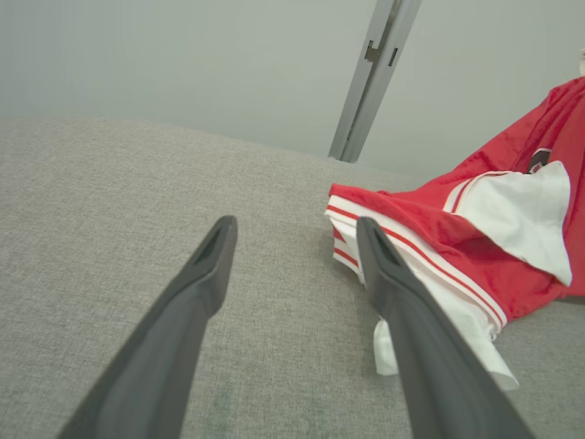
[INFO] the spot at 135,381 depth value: 6 centimetres
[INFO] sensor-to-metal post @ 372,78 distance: 62 centimetres
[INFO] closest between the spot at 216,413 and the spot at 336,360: the spot at 216,413
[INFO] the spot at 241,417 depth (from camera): 15 centimetres
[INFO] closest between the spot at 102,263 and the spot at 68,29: the spot at 102,263
